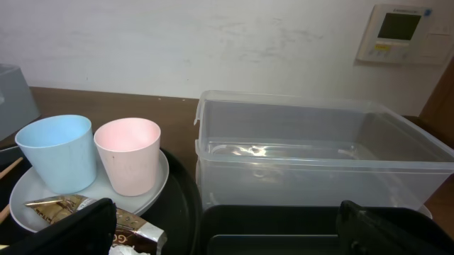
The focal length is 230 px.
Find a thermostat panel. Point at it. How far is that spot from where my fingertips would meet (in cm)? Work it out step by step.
Where the fingertips would meet: at (224, 211), depth ≈ 9.5 cm
Thermostat panel: at (401, 32), depth ≈ 53.1 cm
Ahead = object depth - fingertip depth = 53.1 - 9.5 = 43.6 cm
Right of the fingertips ≈ 41.1 cm
Down from the fingertips ≈ -25.6 cm
Total distance = √(ahead² + right² + down²) = √(43.6² + 41.1² + (-25.6)²) = 65.2 cm
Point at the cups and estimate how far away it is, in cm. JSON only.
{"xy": [128, 156], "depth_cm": 24.6}
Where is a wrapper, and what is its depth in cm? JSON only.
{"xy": [131, 228], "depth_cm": 20.9}
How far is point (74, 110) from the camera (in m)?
0.52
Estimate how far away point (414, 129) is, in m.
0.33
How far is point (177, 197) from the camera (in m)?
0.31
